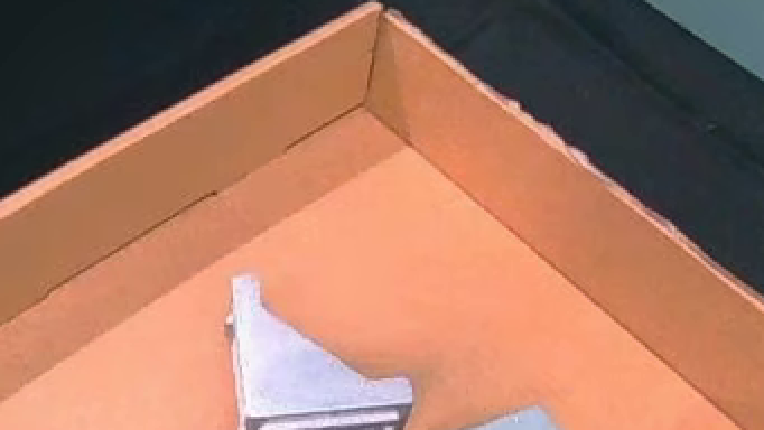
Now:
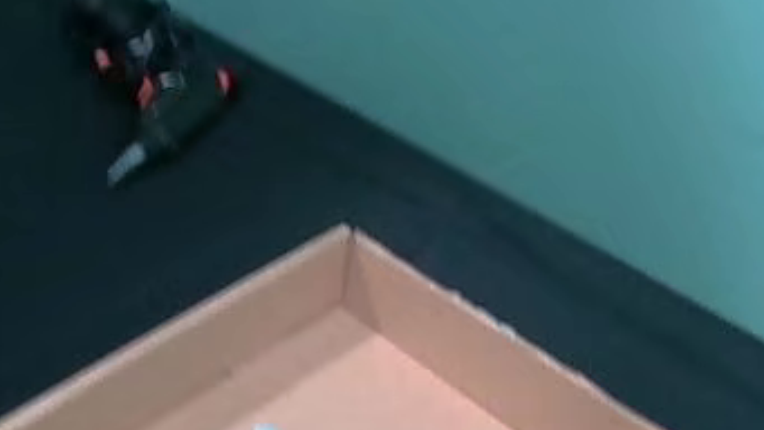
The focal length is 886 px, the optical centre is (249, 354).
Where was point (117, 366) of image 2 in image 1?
[55, 184]
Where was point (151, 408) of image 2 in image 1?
[108, 237]
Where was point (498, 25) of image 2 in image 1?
out of view
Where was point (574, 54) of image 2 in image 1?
out of view
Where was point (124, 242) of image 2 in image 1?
[93, 13]
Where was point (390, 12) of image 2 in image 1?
out of view
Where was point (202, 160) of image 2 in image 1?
out of view
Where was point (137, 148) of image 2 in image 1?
out of view
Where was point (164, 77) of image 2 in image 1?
out of view
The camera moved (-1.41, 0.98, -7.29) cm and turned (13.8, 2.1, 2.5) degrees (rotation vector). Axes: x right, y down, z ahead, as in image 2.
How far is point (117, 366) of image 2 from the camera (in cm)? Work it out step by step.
Same point in image 1: (55, 184)
Lens distortion: small
With the camera's turn undone = (55, 184) rotated by (-13.8, -2.1, -2.5) degrees = (21, 408)
Shift in x = 21 − 117 = -96 px
Pixels from centre = 21 − 249 = -228 px
Depth = (focal length × move right − pixels from centre × move ahead) / shift = (886 × (-1.41) − (-228) × (-7.29)) / (-96) = (-1249.26 − 1662.12) / (-96) = -2911.38 / (-96) = 30.3 cm
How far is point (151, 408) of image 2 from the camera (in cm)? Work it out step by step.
Same point in image 1: (108, 237)
Lens distortion: small
With the camera's turn undone = (108, 237) rotated by (-13.8, -2.1, -2.5) degrees = (74, 458)
Shift in x = 74 − 151 = -77 px
Pixels from centre = 74 − 249 = -175 px
Depth = (focal length × move right − pixels from centre × move ahead) / shift = (886 × (-1.41) − (-175) × (-7.29)) / (-77) = (-1249.26 − 1275.75) / (-77) = -2525.01 / (-77) = 32.8 cm
